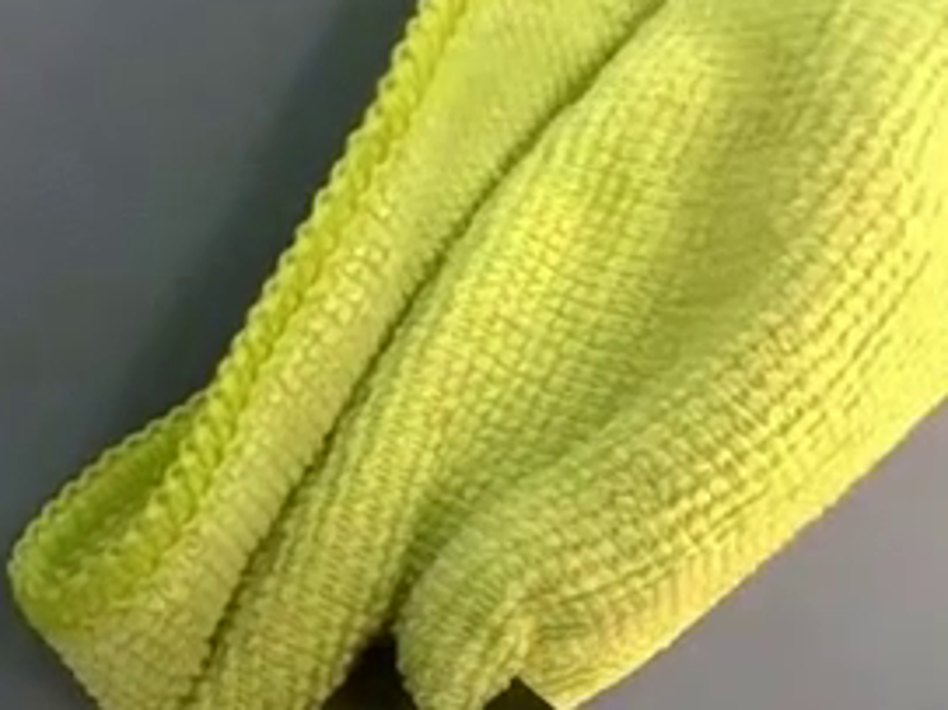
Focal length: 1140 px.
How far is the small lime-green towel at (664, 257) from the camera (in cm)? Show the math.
Physical size ≈ 5.8 cm
Edge pixels: (405, 39), (889, 447)
Size in the image = √((889 - 405)² + (447 - 39)²) = 633 px
Depth = focal length · physical size / size in the image = 1140 · 5.8 / 633 = 10.4 cm
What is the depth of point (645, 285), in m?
0.106
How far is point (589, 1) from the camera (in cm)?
11.0
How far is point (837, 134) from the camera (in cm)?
9.9
